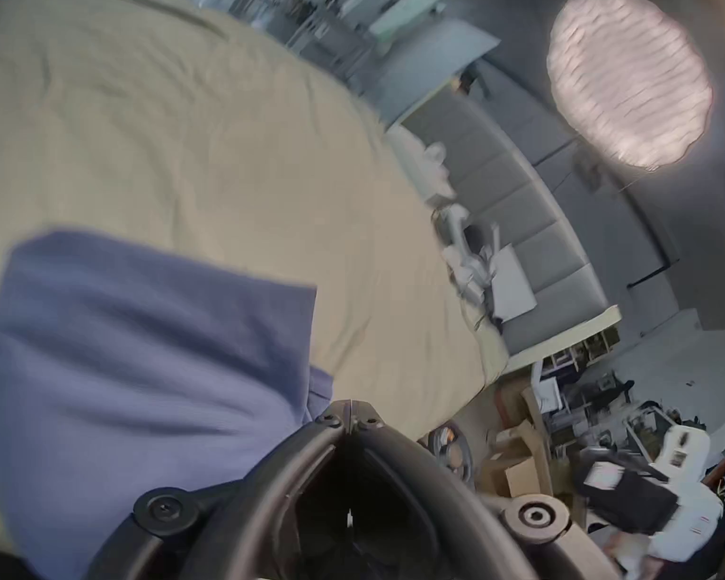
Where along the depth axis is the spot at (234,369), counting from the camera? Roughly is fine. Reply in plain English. From the lens, the spot at (234,369) is about 0.16 m away.
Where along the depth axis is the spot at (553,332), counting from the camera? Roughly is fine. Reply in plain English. From the lens, the spot at (553,332) is about 0.67 m away.
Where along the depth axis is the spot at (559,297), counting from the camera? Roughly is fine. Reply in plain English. From the lens, the spot at (559,297) is about 0.67 m away.
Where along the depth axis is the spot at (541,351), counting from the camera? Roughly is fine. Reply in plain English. From the lens, the spot at (541,351) is about 0.70 m away.
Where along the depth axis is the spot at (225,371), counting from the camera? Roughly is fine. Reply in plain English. From the lens, the spot at (225,371) is about 0.15 m away.
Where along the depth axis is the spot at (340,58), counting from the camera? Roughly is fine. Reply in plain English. From the lens, the spot at (340,58) is about 3.40 m away.
